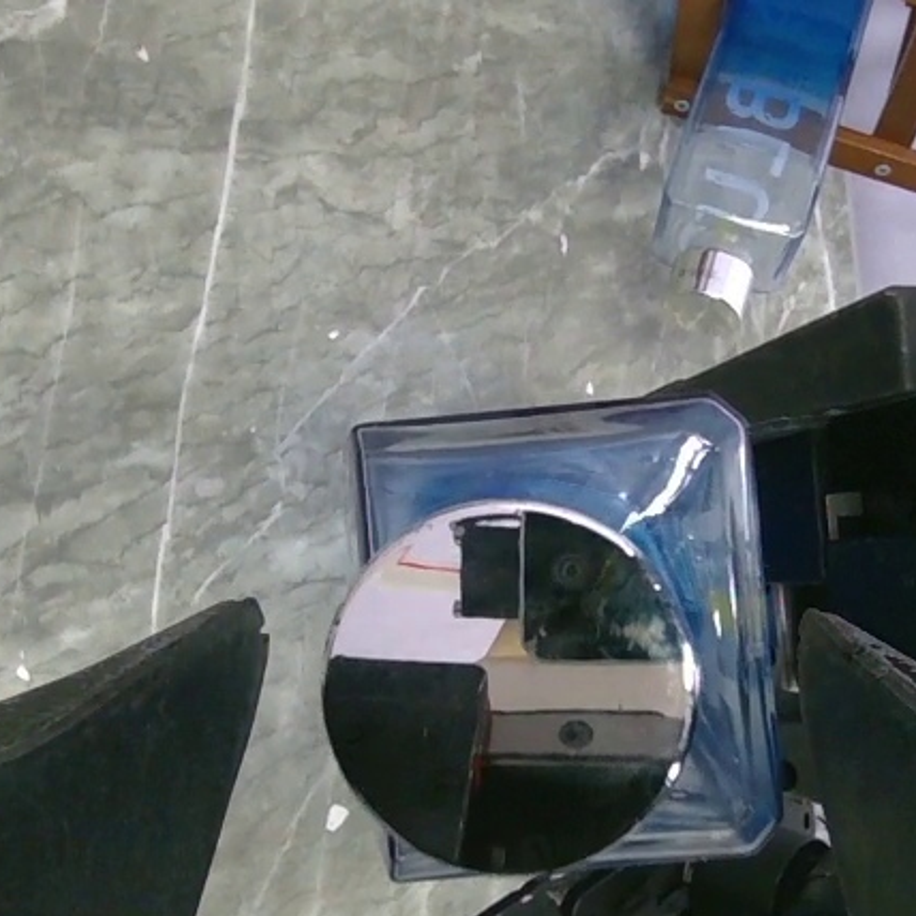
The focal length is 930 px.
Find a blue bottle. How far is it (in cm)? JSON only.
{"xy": [747, 165], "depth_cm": 37.5}
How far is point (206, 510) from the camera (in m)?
0.314
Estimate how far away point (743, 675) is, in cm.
11.5
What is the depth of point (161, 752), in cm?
11.2
